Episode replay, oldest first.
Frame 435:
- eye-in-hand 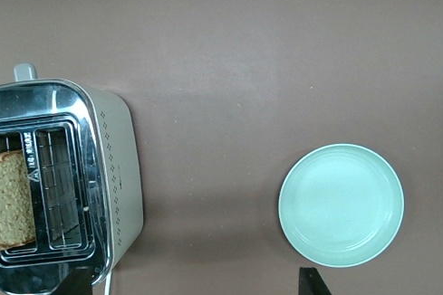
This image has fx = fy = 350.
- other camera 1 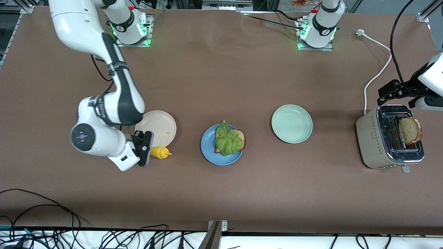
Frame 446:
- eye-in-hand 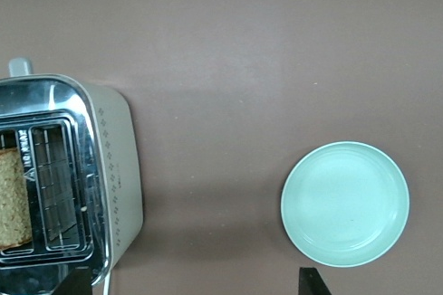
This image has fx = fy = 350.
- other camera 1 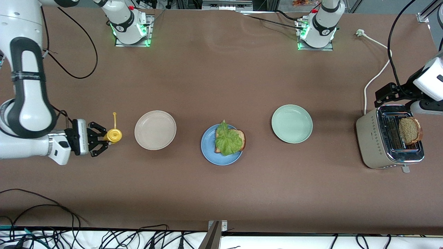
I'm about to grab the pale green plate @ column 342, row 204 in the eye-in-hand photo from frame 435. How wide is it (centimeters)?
20.0

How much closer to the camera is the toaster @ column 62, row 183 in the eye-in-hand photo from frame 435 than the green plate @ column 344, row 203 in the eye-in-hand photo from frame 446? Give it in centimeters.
12.4

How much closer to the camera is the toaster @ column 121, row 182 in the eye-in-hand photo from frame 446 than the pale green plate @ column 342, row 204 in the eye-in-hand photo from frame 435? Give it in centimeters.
12.1

